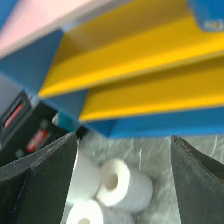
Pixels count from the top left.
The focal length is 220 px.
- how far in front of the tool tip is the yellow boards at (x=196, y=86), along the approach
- approximately 9 inches
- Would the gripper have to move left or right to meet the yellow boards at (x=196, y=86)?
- right
